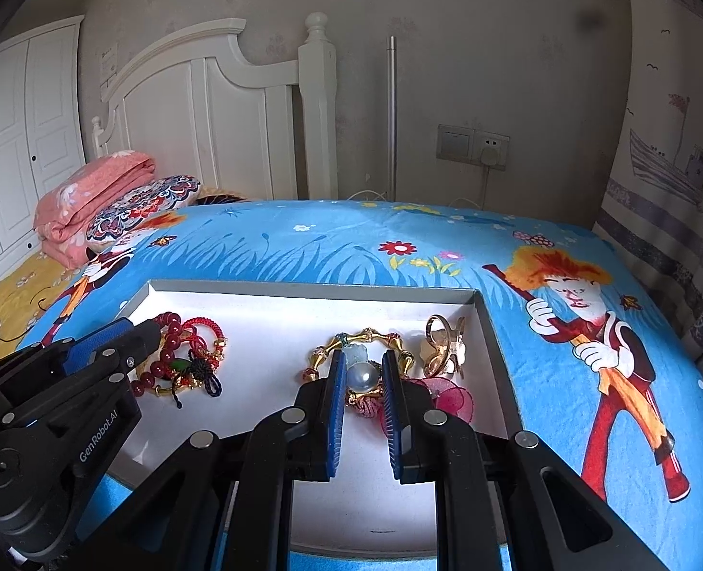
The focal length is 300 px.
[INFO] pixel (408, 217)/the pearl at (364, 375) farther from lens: pixel (408, 217)
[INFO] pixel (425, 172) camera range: 705 millimeters
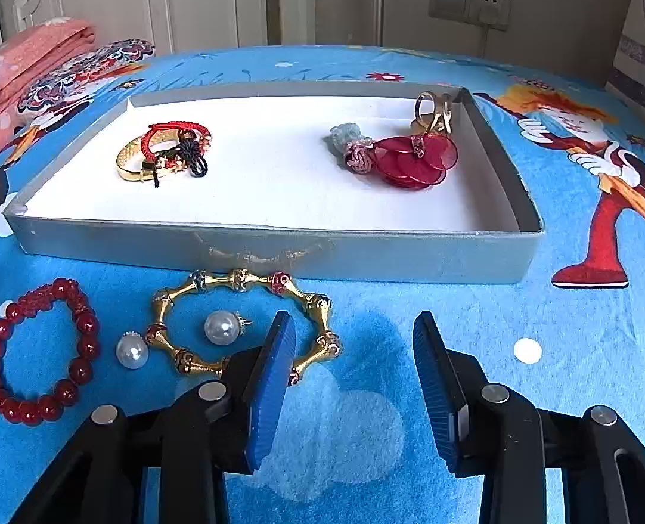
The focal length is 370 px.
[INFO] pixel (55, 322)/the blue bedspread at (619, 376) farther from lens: pixel (55, 322)
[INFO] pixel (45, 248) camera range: 177 millimeters
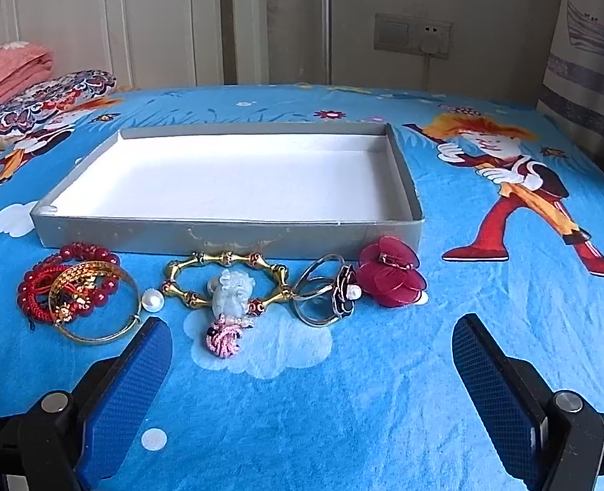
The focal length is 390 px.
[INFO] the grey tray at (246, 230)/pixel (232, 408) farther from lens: the grey tray at (246, 230)
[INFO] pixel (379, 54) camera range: 838 millimeters
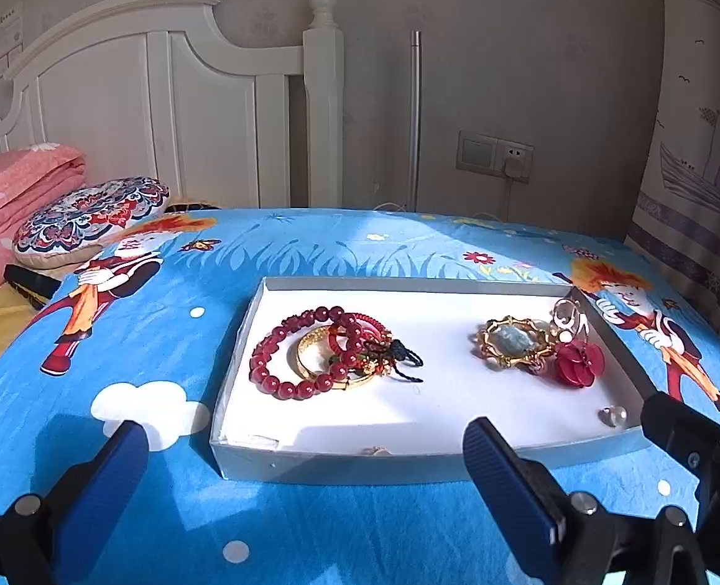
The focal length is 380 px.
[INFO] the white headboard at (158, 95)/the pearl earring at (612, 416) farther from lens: the white headboard
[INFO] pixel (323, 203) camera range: 882 millimeters
